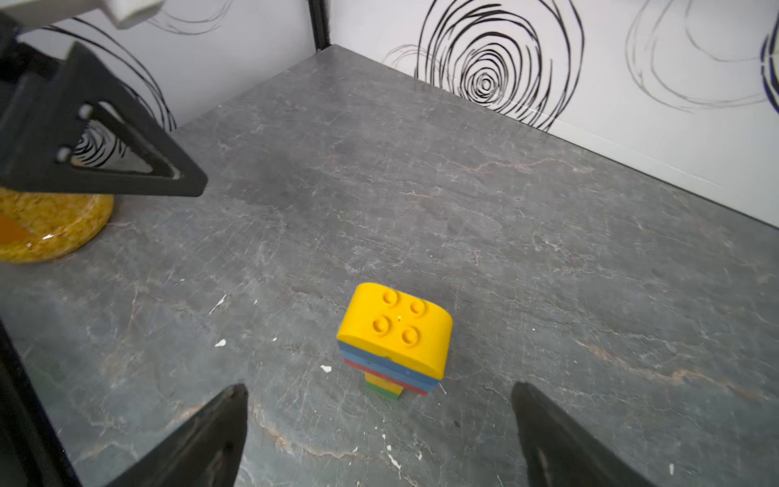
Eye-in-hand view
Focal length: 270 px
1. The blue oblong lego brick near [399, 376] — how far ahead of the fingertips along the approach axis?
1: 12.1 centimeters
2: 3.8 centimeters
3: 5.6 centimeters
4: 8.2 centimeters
3: 5.6 centimeters
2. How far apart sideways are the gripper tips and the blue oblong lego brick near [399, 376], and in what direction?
right: 1.0 centimeters
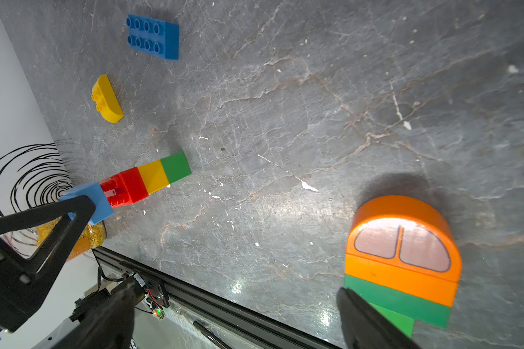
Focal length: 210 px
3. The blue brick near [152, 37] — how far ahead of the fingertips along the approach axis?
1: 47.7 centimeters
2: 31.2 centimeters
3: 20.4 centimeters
3: 20.4 centimeters
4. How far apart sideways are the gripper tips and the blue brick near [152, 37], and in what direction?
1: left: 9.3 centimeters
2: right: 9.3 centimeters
1: left: 9.3 centimeters
